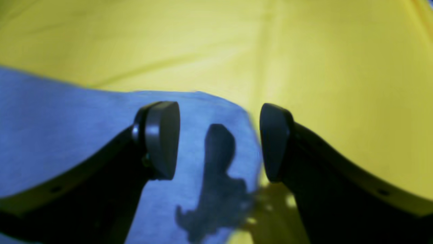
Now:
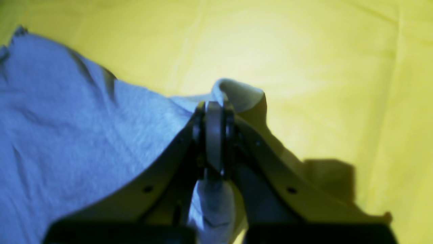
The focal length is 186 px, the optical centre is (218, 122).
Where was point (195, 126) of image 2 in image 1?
on the gripper
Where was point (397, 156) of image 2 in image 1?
[277, 89]
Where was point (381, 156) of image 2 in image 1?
[265, 93]
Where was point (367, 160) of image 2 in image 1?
[254, 100]
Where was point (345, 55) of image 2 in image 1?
[221, 16]
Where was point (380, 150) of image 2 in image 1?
[263, 89]
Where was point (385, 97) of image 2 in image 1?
[258, 44]
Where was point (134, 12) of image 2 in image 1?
[11, 15]
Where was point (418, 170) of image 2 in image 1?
[295, 96]
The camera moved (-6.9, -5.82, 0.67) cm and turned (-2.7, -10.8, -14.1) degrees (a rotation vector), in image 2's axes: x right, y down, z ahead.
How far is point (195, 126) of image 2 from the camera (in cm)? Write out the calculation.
Match in image 1: it moves with the camera, so can't triangulate
Estimated depth ~ 9.3 cm
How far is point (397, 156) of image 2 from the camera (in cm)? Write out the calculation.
Match in image 1: (277, 89)
Lens distortion: small
With the camera's turn undone = (277, 89) rotated by (2.7, 10.8, 14.1) degrees = (327, 98)
Disparity in x = 327 - 397 = -70 px
Pixels from centre = 327 - 218 = 109 px
Depth = (focal length * move right - pixels from centre * move ahead) / disparity = (186 * (-6.9) - 109 * 0.67) / (-70) = (-1283.4 - 73.03) / (-70) = -1356.43 / (-70) = 19.4 cm
